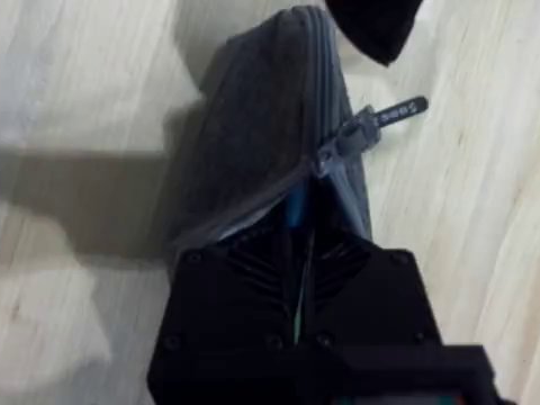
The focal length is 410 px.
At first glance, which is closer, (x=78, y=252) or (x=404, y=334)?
(x=404, y=334)

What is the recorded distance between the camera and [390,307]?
0.13 meters

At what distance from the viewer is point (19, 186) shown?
8.81 inches

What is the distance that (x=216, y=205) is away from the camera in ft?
0.73

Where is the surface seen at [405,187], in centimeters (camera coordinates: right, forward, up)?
(10.5, 31.4, 1.2)

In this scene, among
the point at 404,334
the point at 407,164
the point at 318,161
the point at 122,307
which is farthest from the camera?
the point at 407,164

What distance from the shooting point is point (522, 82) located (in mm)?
346

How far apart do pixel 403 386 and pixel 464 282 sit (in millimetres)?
289

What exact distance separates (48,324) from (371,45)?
0.730ft

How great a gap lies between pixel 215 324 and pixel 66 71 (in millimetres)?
173

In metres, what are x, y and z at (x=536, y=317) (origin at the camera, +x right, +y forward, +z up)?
(0.264, 0.395, -0.115)

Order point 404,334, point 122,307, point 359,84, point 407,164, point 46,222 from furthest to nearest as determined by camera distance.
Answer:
point 407,164, point 359,84, point 122,307, point 46,222, point 404,334

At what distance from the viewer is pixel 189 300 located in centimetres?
13.2

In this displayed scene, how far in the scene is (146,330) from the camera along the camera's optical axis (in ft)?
0.84

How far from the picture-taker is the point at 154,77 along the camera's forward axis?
0.786ft

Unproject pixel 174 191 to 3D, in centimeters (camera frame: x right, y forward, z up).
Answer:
(-5.7, 25.3, 0.7)

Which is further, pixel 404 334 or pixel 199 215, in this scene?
pixel 199 215

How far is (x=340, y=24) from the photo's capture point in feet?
0.45

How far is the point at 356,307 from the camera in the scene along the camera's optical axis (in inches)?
5.04

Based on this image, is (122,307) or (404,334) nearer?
(404,334)

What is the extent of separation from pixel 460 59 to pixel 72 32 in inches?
10.78

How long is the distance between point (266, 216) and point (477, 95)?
0.783 ft

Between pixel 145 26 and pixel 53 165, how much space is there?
0.303 ft
